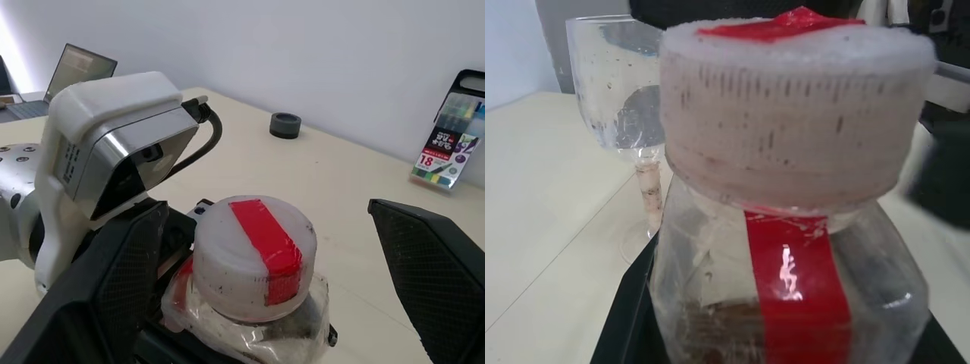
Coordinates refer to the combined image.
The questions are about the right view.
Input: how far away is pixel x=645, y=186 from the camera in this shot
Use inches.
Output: Roughly 9.0 inches.
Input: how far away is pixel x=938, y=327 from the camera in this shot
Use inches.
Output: Roughly 2.7 inches.
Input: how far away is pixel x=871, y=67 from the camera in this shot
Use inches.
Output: Roughly 2.6 inches.
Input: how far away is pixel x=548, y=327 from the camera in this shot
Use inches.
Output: Roughly 8.9 inches.
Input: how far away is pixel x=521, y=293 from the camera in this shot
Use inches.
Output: Roughly 10.0 inches.
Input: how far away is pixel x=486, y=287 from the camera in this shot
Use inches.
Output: Roughly 10.2 inches.
